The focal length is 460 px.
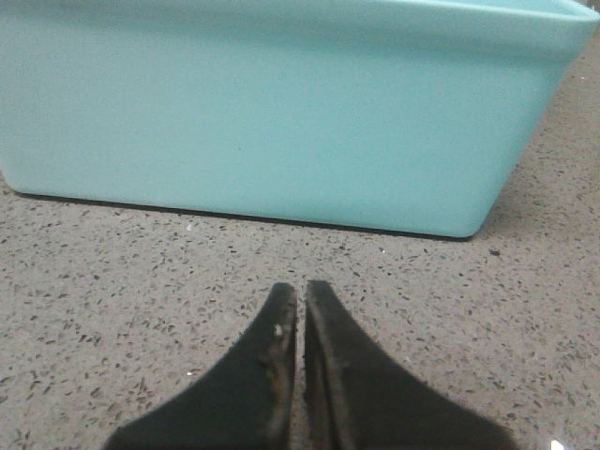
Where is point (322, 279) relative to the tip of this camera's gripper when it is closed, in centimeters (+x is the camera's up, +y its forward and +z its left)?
(0.2, 8.0, -1.0)

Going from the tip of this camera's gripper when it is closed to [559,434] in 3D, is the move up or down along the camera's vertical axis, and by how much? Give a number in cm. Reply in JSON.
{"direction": "down", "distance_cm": 4.0}

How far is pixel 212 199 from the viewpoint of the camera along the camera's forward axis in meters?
0.212

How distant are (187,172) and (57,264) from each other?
6.4 centimetres

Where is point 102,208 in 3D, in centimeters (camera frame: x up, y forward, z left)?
(-0.1, 21.9, 9.3)

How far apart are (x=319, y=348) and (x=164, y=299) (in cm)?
11.3

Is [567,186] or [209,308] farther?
[567,186]

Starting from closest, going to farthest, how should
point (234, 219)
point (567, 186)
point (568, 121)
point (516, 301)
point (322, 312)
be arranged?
point (322, 312) → point (516, 301) → point (234, 219) → point (567, 186) → point (568, 121)

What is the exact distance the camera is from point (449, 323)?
18.3cm

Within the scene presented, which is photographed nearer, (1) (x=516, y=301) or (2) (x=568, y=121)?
(1) (x=516, y=301)

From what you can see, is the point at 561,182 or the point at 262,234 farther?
the point at 561,182

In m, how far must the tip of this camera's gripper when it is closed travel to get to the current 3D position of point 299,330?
0.017

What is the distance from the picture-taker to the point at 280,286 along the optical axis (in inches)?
4.32

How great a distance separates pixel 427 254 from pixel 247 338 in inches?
5.88

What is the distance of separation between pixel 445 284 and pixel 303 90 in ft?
0.337

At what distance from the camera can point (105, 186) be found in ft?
0.691

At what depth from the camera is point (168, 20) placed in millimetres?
160

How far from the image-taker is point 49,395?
5.69 inches

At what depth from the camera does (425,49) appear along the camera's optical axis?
162mm

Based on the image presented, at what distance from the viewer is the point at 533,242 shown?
231 mm

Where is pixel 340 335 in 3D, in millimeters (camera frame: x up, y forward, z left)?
(-23, 84, -7)

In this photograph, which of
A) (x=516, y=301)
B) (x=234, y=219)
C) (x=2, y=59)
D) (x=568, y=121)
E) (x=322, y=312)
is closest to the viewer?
(x=322, y=312)

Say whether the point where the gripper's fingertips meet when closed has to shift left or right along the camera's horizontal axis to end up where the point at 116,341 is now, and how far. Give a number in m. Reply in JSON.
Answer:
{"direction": "left", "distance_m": 0.064}

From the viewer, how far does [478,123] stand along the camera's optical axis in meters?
0.180

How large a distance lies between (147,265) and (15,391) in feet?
0.208

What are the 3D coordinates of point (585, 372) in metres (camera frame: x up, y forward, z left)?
(-0.061, 0.170, -0.104)
